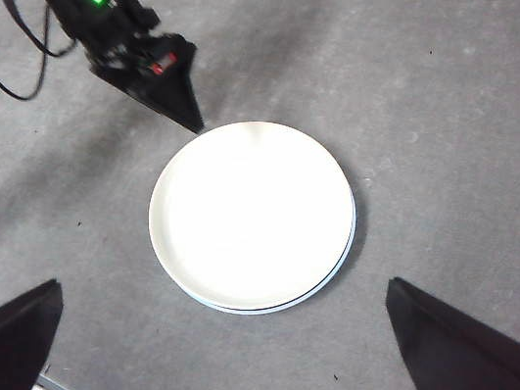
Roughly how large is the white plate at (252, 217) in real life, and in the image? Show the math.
Actual size ≈ 20.6 cm
Edge pixels: (150, 234), (352, 200)
Apparent size = √((352 - 150)² + (234 - 200)²) = 205 px
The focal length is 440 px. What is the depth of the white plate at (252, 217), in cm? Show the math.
Distance from the camera = focal length · actual size / apparent size = 440 · 20.6 / 205 = 44.2 cm
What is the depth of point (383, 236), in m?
0.427
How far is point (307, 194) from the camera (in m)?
0.461
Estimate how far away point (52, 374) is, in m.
0.434
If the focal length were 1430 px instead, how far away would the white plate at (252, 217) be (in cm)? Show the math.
Distance from the camera = focal length · actual size / apparent size = 1430 · 20.6 / 205 = 143.7 cm
